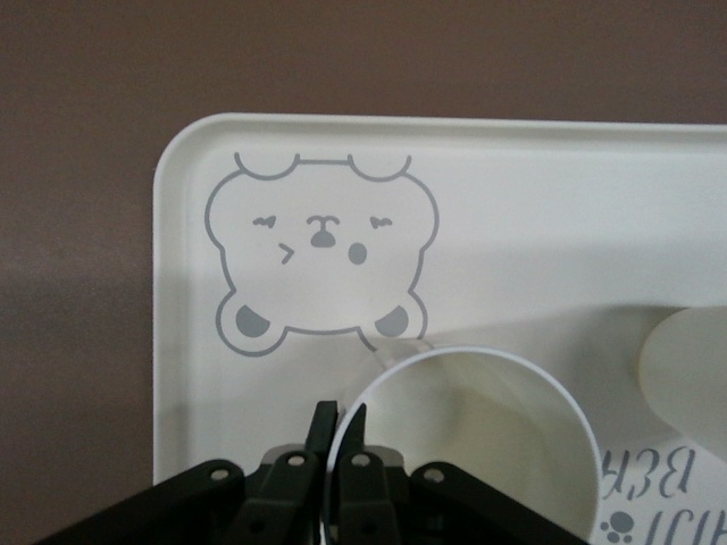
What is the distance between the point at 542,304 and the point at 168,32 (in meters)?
0.21

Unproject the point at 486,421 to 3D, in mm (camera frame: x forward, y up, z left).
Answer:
(192, -63, -52)

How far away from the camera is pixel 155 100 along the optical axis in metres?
0.20

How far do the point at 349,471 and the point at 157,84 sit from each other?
18.3 cm

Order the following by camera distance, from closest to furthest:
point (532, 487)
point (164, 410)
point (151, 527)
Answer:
point (151, 527) < point (532, 487) < point (164, 410)

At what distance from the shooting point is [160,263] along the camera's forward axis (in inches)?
7.34

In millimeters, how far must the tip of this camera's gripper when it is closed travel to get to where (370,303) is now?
62

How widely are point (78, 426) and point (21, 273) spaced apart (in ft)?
0.24

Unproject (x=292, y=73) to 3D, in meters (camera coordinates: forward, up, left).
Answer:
(0.198, 0.092, 0.034)

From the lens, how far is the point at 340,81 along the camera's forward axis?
0.20 meters

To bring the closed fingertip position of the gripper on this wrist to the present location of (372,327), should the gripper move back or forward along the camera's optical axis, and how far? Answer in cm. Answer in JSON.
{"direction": "forward", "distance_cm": 3.4}

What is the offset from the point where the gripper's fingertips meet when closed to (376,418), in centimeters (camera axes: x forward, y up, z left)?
(3.4, -0.1, -1.5)

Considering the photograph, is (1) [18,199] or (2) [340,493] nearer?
(2) [340,493]

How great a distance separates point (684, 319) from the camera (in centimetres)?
18.6

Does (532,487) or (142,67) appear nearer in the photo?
(532,487)

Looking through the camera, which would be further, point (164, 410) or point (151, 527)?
point (164, 410)

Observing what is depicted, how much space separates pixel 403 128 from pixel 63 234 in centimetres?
15.9

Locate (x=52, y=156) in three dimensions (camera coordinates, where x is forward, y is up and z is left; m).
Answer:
(0.194, 0.054, 0.140)

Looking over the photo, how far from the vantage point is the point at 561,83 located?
20.3 cm

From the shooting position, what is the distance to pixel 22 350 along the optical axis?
194mm

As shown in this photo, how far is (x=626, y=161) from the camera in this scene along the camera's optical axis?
202mm

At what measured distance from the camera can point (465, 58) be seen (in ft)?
0.66

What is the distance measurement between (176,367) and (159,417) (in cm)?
2.2

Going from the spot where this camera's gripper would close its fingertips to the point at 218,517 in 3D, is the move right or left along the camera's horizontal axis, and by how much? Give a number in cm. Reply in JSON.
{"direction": "left", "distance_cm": 2.6}

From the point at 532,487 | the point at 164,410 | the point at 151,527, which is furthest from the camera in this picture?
the point at 164,410

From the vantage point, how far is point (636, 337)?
7.97 inches
